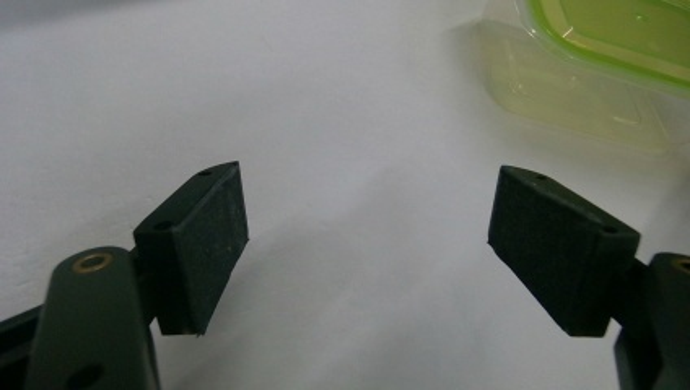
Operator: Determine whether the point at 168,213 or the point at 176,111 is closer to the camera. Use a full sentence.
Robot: Looking at the point at 168,213 and the point at 176,111, what sits nearer the lens is the point at 168,213.
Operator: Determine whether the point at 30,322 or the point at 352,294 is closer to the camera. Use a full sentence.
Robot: Looking at the point at 30,322 and the point at 352,294, what sits nearer the lens is the point at 30,322.
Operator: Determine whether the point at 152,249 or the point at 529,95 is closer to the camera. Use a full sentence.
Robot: Looking at the point at 152,249 and the point at 529,95, what sits nearer the lens is the point at 152,249.
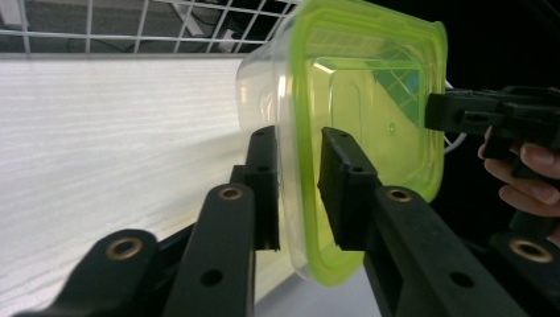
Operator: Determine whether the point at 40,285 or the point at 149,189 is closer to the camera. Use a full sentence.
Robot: Looking at the point at 40,285 and the point at 149,189, what sits nearer the lens is the point at 40,285.
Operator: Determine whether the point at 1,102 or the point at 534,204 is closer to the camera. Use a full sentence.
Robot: Looking at the point at 1,102 and the point at 534,204, what sits nearer the lens is the point at 534,204.
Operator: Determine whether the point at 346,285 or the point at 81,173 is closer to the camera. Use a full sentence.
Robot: Looking at the point at 346,285 and the point at 81,173, what sits nearer the lens is the point at 81,173.
